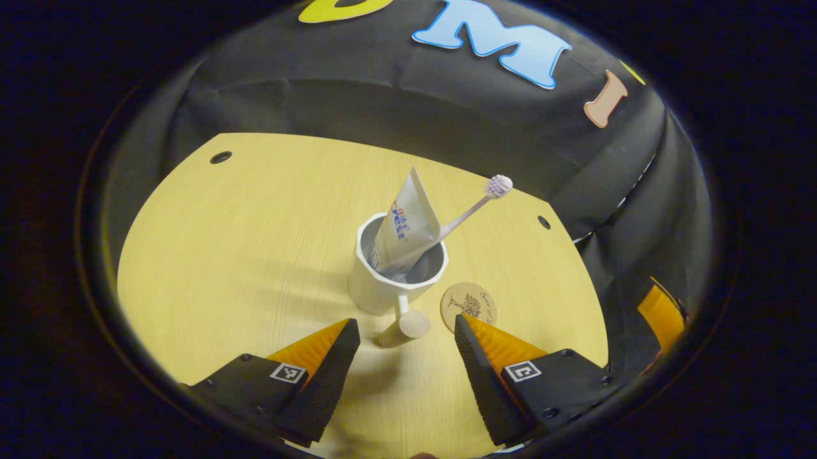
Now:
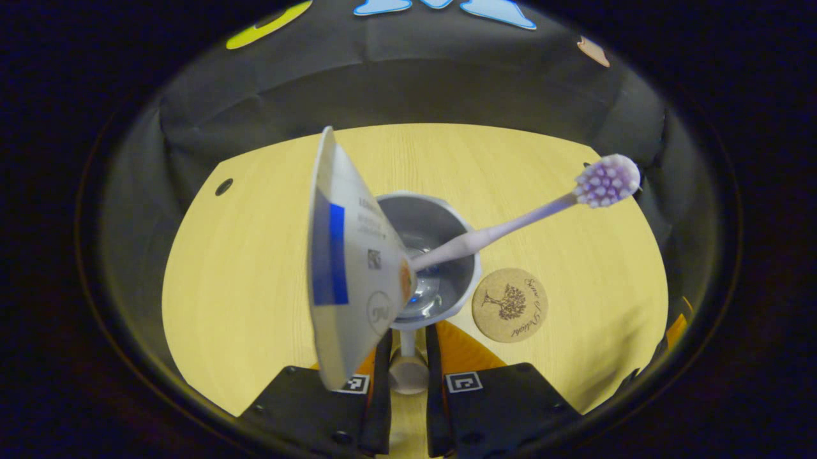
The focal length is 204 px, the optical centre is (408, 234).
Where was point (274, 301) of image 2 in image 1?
[262, 279]
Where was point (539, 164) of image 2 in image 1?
[500, 209]
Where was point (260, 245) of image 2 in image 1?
[255, 223]
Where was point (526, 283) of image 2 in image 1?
[481, 295]
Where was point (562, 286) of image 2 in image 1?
[508, 302]
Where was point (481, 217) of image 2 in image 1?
[451, 241]
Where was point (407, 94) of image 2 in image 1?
[413, 128]
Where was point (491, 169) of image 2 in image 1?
[463, 207]
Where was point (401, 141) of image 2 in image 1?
[396, 167]
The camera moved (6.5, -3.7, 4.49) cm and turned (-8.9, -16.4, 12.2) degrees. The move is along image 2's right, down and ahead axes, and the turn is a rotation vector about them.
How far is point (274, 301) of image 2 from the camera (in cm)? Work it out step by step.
Match in image 1: (262, 279)
Lens distortion: too large to triangulate
Depth ≈ 19.9 cm
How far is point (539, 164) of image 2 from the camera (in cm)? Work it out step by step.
Match in image 1: (500, 209)
Lens distortion: too large to triangulate
Depth ≈ 32.9 cm
